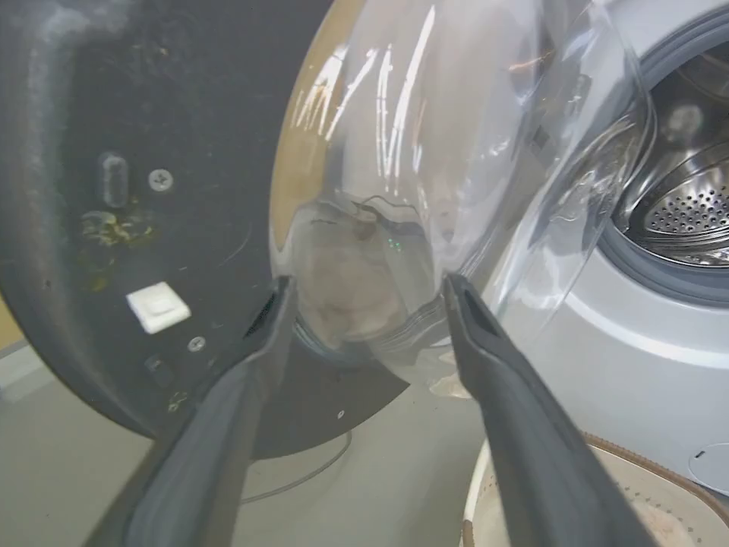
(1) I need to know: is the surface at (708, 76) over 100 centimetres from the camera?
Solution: No
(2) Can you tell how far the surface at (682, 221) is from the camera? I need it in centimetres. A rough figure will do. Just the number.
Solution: 70
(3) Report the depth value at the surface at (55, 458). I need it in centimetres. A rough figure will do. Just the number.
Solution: 56
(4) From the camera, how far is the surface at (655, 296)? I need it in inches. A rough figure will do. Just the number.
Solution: 19
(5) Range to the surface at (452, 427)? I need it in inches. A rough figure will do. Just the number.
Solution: 25
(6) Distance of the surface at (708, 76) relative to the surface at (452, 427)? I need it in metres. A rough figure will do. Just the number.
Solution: 0.72
